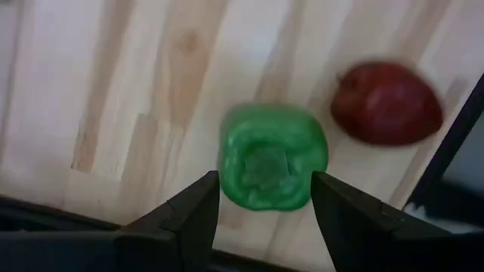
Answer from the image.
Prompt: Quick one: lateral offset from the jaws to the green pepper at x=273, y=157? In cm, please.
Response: 0.7 centimeters right

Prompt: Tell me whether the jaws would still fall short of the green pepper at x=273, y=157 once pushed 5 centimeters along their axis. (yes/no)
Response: no

